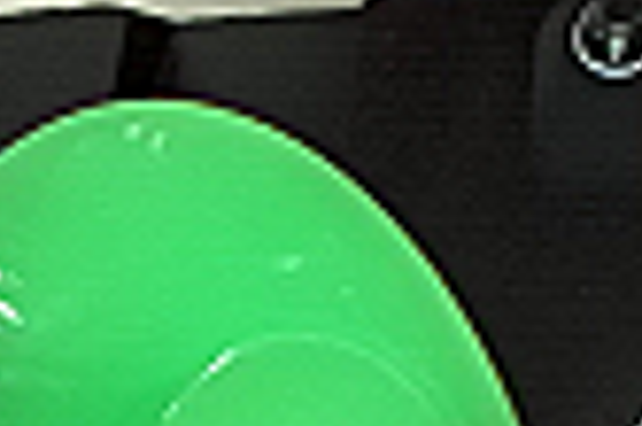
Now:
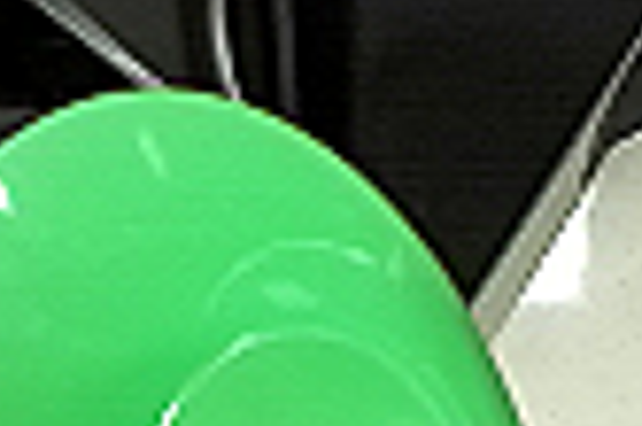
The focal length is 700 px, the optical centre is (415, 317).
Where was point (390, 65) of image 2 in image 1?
out of view
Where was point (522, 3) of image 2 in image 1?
hidden
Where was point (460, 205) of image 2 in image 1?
out of view
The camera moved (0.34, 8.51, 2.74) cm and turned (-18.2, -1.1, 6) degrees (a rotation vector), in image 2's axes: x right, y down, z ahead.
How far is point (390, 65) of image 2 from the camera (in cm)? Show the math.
Same point in image 1: out of view, so can't triangulate
Depth by eye ≈ 38.0 cm
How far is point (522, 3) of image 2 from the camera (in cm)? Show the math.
Same point in image 1: hidden, so can't triangulate
Depth by eye ≈ 36.2 cm
